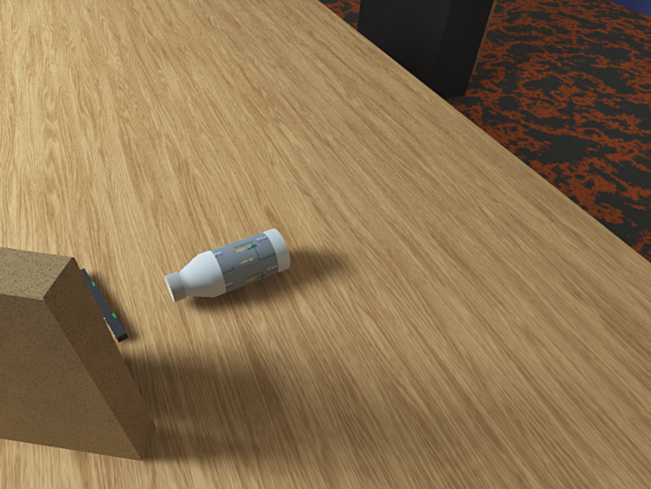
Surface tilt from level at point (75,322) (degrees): 90
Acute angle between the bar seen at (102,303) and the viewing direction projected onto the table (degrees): 45
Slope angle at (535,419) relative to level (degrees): 0
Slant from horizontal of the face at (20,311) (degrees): 90
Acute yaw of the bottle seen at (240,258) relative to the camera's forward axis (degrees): 55
